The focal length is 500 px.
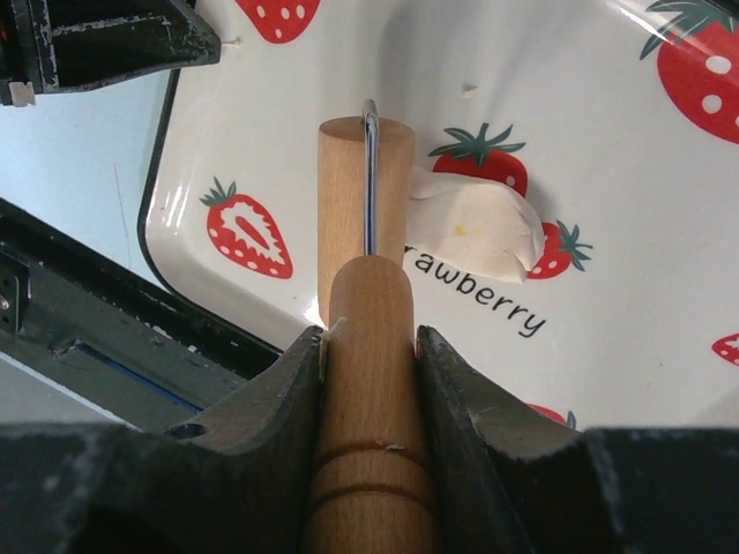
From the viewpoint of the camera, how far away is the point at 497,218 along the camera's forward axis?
23.7 cm

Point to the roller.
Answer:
(363, 221)

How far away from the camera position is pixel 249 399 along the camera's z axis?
0.086 m

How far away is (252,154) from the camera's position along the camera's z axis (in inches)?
10.53

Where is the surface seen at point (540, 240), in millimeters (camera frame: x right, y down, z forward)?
(82, -17, 236)

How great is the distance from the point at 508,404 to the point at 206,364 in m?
0.314

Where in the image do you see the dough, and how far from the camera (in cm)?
[476,225], 24.3 cm

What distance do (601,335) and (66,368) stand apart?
0.399 metres

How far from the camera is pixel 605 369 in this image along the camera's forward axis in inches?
10.83

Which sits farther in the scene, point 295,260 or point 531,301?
point 295,260

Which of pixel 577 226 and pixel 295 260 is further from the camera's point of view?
pixel 295 260

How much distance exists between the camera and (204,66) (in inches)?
9.79

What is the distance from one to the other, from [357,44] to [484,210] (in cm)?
9.6

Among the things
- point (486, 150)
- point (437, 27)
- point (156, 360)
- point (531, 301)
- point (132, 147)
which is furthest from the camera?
point (156, 360)

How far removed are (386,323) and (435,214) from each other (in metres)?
0.127

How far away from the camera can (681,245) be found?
0.231m

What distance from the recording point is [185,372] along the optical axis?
1.220 ft

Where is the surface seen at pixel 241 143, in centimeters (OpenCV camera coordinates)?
(-6.8, -7.1, 26.6)

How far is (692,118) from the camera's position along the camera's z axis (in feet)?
0.672
